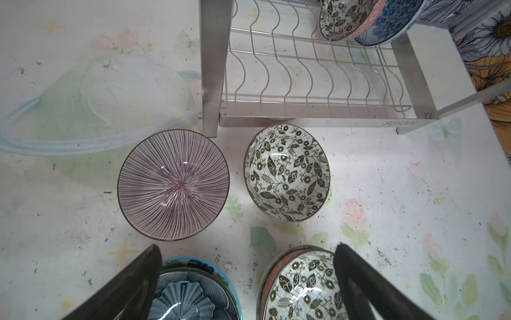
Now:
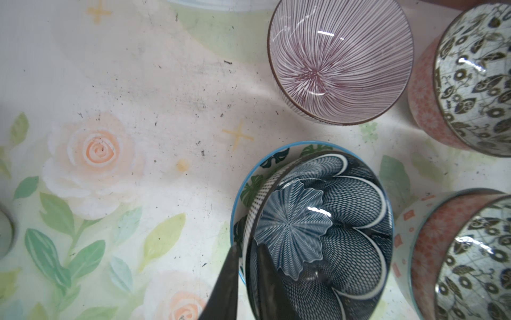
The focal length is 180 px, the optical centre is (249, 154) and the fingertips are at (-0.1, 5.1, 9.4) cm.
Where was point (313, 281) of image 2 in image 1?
out of view
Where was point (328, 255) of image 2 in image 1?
out of view
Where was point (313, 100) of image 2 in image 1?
[181, 207]
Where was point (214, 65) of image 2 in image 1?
[95, 198]
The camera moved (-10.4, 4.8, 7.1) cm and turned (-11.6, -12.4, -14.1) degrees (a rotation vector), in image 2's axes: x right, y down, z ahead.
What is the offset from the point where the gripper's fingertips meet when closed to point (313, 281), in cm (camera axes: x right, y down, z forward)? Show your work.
In image 1: out of view, so can't triangulate
Depth ≈ 14.0 cm
Right of the camera ≈ 5.1 cm
Down from the camera ≈ 9.3 cm
Offset = (right, down, depth) - fingertips = (5.1, 9.3, 14.0) - (-0.1, 5.1, 9.4) = (5.2, 4.2, 4.6) cm
Between the fingers? no
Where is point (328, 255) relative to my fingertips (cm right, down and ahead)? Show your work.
In image 1: out of view, so can't triangulate
Depth ≈ 14.5 cm
Right of the camera ≈ 6.4 cm
Down from the camera ≈ 7.6 cm
Offset = (right, down, depth) - fingertips = (6.4, 7.6, 14.5) - (-0.1, 5.1, 9.4) = (6.5, 2.5, 5.1) cm
Between the fingers? no
